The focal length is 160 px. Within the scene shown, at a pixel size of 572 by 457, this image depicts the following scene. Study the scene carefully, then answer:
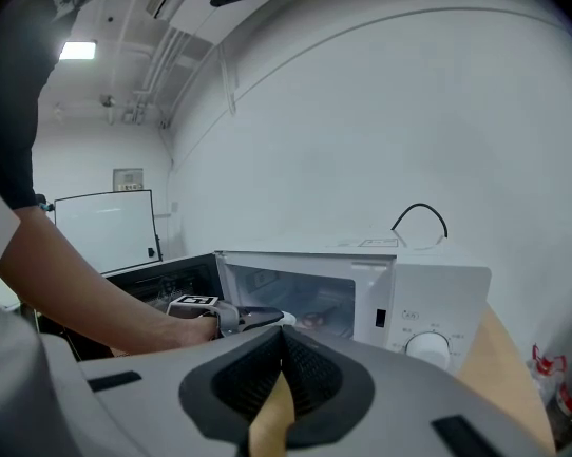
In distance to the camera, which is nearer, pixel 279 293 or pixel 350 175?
pixel 279 293

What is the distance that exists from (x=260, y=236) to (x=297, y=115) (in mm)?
747

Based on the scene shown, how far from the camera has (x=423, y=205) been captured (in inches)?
11.65

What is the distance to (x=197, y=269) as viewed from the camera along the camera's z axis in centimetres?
29.1

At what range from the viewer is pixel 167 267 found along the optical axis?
0.25 meters

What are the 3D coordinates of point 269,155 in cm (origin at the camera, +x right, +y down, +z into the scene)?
(-9.6, -43.3, 91.1)

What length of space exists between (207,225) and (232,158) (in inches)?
27.89

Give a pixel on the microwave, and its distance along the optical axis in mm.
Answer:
(422, 292), 94 mm

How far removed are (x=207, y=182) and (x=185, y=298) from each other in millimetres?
1427

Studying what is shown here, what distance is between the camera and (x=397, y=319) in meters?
0.10

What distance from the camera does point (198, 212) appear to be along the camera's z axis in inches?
61.98

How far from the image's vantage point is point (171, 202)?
2091mm

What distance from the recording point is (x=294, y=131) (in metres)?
0.79

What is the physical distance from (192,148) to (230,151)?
82.0 cm

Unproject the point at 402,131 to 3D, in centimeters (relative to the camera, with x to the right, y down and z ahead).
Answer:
(45.1, -39.1, 50.1)

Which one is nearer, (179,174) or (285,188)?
(285,188)

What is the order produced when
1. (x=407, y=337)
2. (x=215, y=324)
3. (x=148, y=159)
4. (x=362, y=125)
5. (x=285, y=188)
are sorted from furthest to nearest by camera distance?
(x=148, y=159)
(x=285, y=188)
(x=362, y=125)
(x=215, y=324)
(x=407, y=337)

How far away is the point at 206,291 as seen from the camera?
0.983 ft
